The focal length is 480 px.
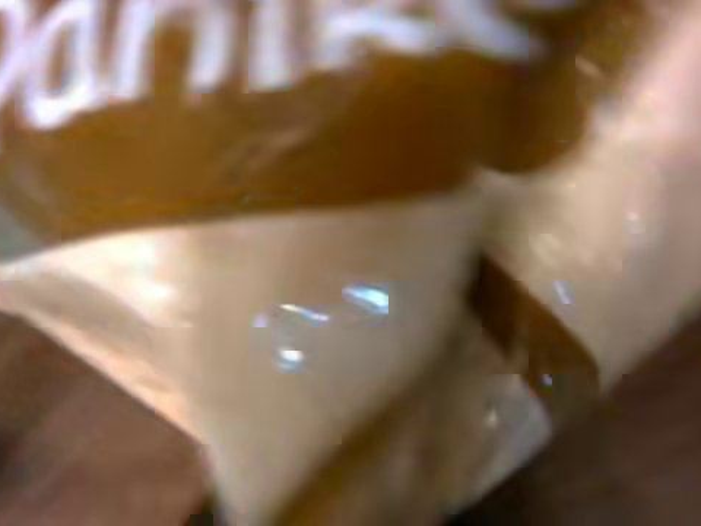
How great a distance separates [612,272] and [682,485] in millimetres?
65

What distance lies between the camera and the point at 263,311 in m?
0.091

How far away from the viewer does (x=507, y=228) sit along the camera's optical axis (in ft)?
0.295

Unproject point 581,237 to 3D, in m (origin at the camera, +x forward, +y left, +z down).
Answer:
(0.089, -0.044, -0.005)

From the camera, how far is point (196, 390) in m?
0.095

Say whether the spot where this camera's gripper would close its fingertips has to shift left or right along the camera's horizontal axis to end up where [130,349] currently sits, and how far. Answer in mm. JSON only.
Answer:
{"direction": "left", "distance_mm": 40}

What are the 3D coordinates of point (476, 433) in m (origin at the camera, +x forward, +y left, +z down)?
(0.103, -0.027, 0.037)

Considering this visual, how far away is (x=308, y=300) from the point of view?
0.092 m

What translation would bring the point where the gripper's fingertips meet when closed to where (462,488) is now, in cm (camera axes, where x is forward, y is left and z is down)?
(1.2, -2.8, 1.7)

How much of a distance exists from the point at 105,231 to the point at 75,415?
0.042 meters

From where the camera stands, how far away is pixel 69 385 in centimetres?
9.5

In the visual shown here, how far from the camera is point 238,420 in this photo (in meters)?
0.098

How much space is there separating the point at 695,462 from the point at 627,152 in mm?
79

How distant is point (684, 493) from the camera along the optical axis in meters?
0.116

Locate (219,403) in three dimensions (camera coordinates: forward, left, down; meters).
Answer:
(0.096, 0.027, 0.029)

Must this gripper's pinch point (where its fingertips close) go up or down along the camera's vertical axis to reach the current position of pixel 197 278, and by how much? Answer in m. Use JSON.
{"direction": "up", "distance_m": 0.031}

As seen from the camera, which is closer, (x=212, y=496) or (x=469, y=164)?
(x=469, y=164)

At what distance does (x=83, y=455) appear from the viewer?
10.2 centimetres

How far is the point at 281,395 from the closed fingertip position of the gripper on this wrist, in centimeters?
1.4

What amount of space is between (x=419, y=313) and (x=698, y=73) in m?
0.064

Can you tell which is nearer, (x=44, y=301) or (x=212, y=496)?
(x=44, y=301)

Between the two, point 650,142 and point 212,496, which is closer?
point 650,142

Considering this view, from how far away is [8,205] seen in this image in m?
0.082

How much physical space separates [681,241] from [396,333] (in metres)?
0.057

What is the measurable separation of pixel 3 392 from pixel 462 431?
0.314ft
